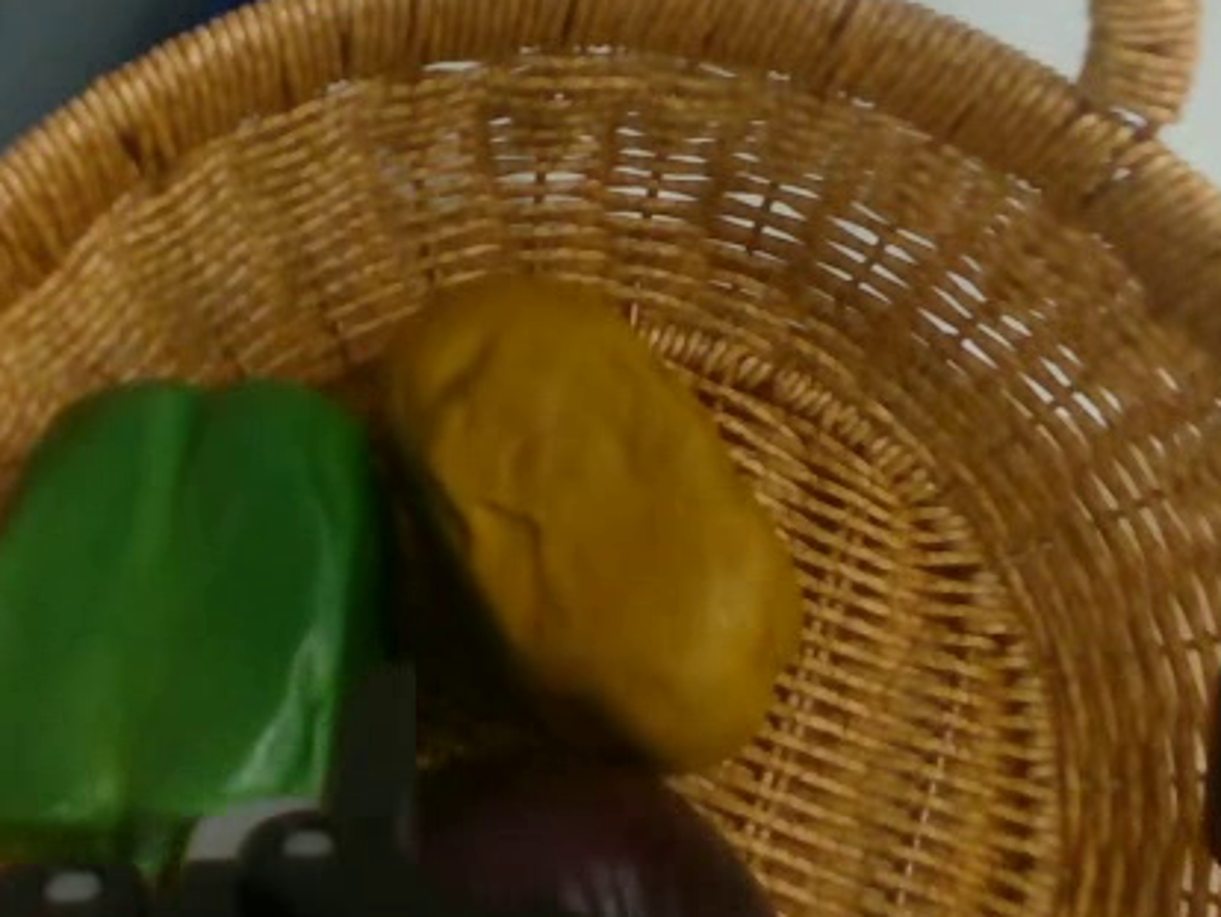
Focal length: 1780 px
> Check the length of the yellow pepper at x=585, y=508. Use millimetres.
About 90 millimetres
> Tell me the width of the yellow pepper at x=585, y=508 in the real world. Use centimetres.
About 4.9 centimetres
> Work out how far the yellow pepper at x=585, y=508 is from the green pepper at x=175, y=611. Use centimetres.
About 6.7 centimetres
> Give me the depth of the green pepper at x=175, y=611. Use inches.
About 10.7 inches
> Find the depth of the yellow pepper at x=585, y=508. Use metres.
About 0.288 metres
